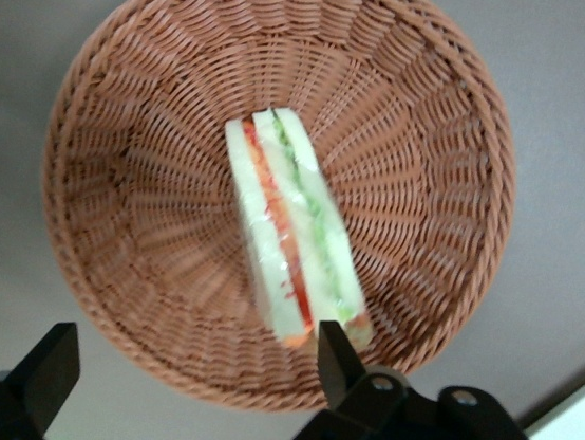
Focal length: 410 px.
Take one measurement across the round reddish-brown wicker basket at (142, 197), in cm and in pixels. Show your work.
Actual size ≈ 28.9 cm
Edge pixels: (58, 262), (496, 91)
Apparent size = √((496 − 58)² + (262 − 91)²) = 470 px
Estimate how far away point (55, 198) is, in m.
0.264
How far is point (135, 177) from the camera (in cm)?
30.1
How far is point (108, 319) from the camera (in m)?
0.278
